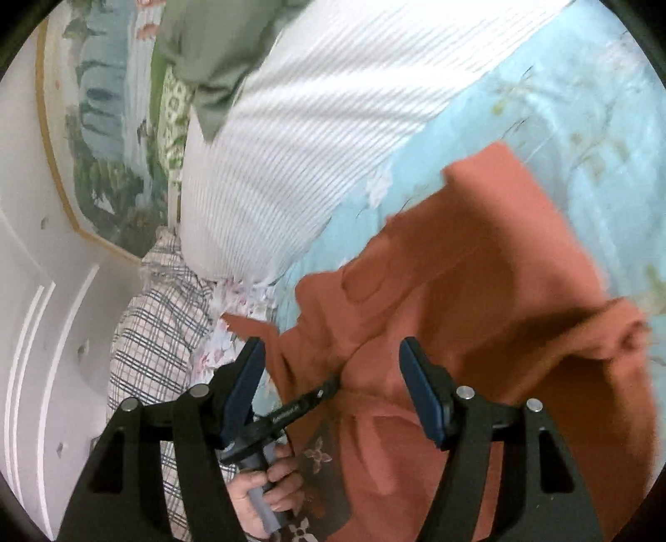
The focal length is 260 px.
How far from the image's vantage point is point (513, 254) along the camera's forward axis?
0.520ft

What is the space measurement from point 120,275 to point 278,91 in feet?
6.20

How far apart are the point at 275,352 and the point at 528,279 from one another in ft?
1.64

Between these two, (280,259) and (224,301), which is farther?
(224,301)

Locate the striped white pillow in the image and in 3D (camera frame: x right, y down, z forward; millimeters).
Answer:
(316,125), at (-21, -227, 344)

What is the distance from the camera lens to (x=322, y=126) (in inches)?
13.54

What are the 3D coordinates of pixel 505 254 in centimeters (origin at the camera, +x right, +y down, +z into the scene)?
(13.7, -1.6, 16.7)

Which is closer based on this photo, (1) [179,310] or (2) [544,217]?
(2) [544,217]

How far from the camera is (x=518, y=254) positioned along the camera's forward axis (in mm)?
153

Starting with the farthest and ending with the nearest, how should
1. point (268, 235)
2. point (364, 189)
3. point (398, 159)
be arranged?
point (268, 235)
point (364, 189)
point (398, 159)

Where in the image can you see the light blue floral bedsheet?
[562, 125]

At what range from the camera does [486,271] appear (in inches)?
7.20

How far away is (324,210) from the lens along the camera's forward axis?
480 millimetres

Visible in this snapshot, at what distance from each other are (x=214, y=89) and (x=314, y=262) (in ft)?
1.25

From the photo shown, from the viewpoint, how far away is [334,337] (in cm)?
33.6

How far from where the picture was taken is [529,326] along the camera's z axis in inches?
5.19

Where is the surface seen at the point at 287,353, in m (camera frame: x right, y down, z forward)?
(-0.084, 0.152, 0.473)

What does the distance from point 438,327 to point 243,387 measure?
0.18 meters

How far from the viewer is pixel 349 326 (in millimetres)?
330
